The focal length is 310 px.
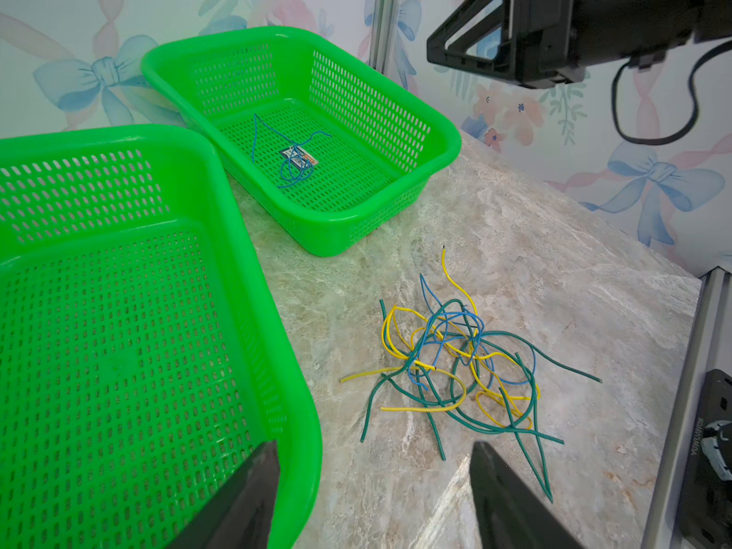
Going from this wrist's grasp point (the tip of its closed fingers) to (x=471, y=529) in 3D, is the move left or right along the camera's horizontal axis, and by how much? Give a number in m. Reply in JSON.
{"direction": "right", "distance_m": 0.082}

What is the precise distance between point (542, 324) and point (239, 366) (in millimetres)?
335

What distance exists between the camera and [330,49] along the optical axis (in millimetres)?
486

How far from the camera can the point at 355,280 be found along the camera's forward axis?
1.185 ft

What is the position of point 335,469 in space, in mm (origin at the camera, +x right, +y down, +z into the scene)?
(-25, 152, 255)

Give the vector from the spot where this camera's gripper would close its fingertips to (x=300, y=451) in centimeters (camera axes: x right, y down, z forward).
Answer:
(-4.1, 4.6, 8.6)

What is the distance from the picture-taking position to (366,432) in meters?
0.273

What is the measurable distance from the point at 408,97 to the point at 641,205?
1.343ft

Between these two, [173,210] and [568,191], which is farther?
[568,191]

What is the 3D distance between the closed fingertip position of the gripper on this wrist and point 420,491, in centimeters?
20.1

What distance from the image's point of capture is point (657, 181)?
454mm

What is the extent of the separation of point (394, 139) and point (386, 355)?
30.8cm

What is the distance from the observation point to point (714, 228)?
0.431 metres

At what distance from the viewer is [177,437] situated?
0.829 ft

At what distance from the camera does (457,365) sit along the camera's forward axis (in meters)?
0.317

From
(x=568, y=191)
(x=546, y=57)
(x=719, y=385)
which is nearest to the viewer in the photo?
(x=546, y=57)

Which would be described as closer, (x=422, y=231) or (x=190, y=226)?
(x=190, y=226)

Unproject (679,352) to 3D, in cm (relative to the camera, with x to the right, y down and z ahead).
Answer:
(38.1, 8.9, 35.8)

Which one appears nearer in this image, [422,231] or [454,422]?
[454,422]

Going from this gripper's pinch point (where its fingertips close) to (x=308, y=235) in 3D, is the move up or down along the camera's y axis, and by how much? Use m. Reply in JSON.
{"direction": "up", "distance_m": 0.090}

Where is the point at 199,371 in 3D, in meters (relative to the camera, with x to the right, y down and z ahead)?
(-0.151, 0.083, 0.284)

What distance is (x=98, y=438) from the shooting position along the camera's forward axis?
0.812 feet

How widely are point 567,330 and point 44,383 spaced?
1.699ft

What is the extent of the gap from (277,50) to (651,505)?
706 mm

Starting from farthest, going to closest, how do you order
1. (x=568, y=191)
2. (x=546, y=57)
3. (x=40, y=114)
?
(x=568, y=191)
(x=40, y=114)
(x=546, y=57)

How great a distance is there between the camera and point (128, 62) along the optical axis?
41.7 cm

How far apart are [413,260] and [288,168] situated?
8.91 inches
